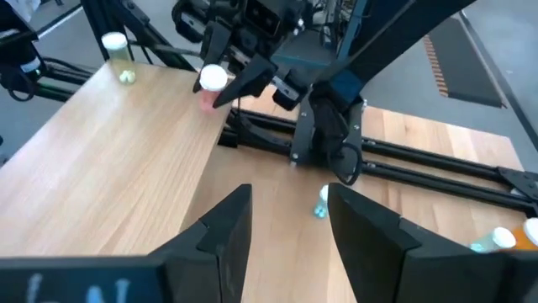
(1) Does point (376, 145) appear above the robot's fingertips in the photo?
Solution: Yes.
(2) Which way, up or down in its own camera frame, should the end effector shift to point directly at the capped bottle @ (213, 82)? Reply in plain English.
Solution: Up, in its own frame.
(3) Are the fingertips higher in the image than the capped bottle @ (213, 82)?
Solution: No.
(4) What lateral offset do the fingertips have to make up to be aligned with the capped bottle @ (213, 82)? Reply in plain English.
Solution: Estimate: 7 centimetres to the left.
